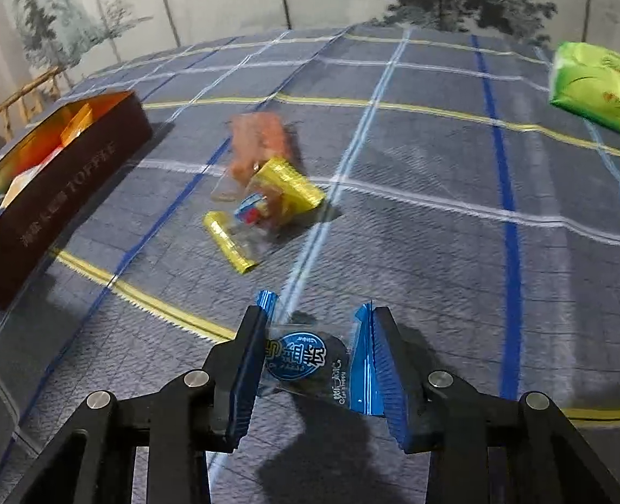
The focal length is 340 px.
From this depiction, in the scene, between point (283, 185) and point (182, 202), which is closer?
point (283, 185)

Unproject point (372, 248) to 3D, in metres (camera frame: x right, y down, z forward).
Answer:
(0.031, -0.002, 0.166)

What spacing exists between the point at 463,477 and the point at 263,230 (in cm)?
14.6

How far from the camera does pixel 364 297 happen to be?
149 millimetres

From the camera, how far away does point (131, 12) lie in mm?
1018

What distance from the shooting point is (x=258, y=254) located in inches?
6.83

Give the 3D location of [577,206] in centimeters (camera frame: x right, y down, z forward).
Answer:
(16.7, -2.5, 15.8)

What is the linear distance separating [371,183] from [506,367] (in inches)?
5.07

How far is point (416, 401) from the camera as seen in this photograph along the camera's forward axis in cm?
7.0

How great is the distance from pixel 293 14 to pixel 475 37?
74.2 cm

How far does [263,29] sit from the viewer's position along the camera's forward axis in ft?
3.15

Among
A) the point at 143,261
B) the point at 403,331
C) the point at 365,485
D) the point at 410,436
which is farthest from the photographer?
the point at 143,261

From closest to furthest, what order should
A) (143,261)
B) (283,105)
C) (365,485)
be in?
(365,485)
(143,261)
(283,105)

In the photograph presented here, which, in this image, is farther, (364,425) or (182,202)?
(182,202)

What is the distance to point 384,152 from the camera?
21.5 cm

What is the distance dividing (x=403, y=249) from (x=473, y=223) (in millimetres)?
44

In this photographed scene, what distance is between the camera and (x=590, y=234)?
14.4 centimetres

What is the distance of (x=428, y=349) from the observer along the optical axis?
5.06 inches

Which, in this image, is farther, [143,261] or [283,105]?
[283,105]

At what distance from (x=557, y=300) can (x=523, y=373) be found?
0.04 meters

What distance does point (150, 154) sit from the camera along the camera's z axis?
0.879 feet

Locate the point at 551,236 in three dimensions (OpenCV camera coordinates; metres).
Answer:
(0.133, -0.006, 0.150)

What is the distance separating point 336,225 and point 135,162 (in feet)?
0.67
